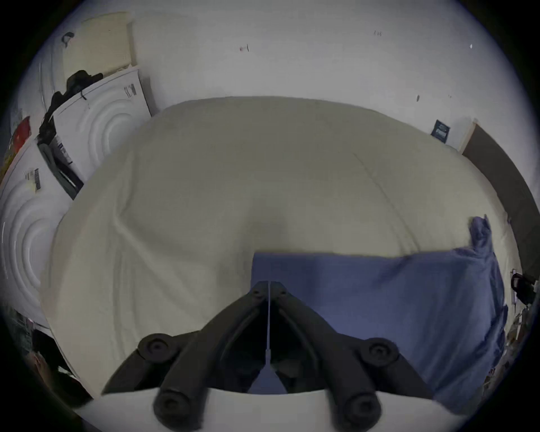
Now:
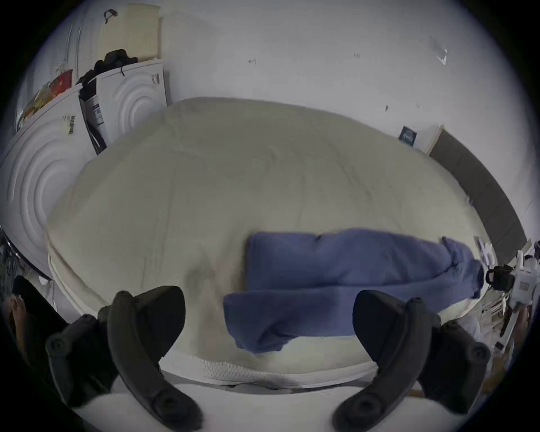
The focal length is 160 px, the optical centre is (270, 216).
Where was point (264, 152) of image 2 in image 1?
[256, 241]
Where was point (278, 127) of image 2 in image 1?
[285, 150]
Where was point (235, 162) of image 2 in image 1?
[197, 279]
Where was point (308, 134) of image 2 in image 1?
[337, 159]
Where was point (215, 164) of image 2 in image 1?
[166, 284]
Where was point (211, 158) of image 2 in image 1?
[160, 263]
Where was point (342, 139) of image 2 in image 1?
[388, 161]
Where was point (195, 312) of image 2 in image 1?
out of view
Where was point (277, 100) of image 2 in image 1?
[283, 94]
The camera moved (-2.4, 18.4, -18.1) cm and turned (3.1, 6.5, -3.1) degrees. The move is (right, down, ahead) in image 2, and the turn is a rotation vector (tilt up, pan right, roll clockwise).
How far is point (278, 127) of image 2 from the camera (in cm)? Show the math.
In image 1: (285, 150)
Lens distortion: too large to triangulate
Depth ≈ 47.5 cm
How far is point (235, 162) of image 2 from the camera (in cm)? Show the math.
In image 1: (197, 279)
Lens distortion: too large to triangulate
Depth ≈ 31.8 cm
